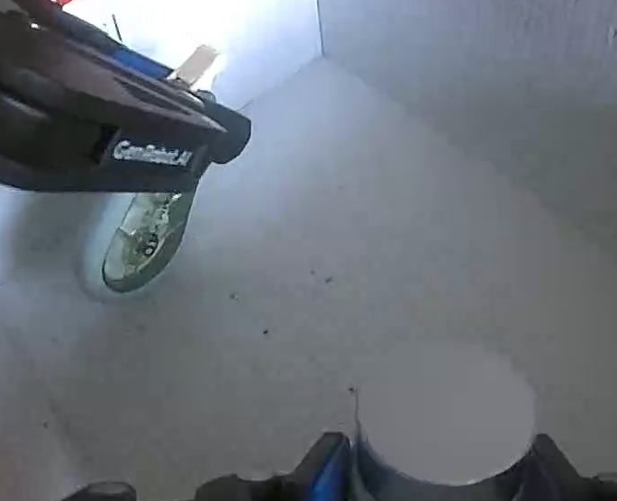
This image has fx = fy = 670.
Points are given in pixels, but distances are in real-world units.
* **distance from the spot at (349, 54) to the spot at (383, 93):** 26 mm
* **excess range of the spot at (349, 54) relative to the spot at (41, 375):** 67 mm
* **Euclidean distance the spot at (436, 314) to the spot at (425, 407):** 126 mm
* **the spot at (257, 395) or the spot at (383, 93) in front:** The spot at (257, 395)
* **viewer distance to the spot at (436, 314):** 234 mm
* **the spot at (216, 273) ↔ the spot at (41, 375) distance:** 80 mm
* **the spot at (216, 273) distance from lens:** 258 mm
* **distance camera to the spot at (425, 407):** 111 mm
